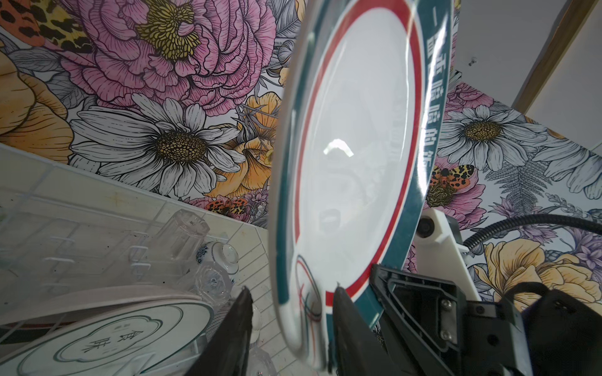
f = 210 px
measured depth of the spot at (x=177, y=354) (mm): 330
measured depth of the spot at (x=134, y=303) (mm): 176
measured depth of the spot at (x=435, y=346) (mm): 144
